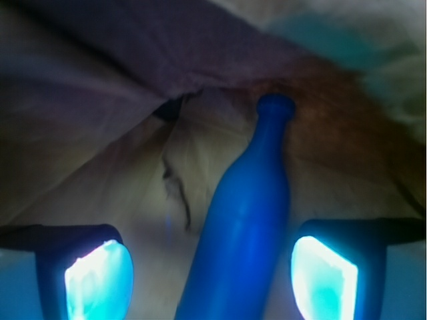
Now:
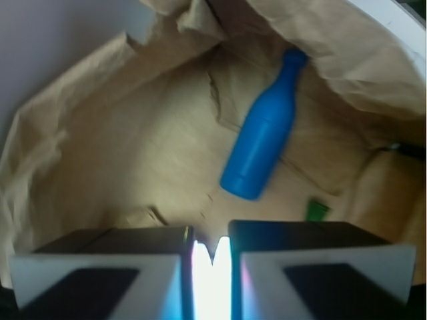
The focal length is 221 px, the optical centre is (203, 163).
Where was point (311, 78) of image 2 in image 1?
[321, 136]
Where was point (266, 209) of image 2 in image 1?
out of view
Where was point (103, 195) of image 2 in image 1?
out of view
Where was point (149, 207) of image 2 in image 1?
out of view
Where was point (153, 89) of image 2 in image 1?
[85, 193]
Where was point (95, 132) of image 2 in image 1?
out of view
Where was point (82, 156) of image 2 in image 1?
out of view
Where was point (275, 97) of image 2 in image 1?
[274, 180]
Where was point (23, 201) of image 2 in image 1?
out of view
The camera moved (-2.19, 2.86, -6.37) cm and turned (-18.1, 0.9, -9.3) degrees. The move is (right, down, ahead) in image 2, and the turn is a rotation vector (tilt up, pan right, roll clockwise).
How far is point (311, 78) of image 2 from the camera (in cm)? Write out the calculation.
Match in image 1: (321, 136)
Lens distortion: too large to triangulate
Depth ~ 16.7 cm
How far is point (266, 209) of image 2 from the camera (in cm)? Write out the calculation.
Match in image 1: out of view, so can't triangulate
Depth ~ 18.5 cm
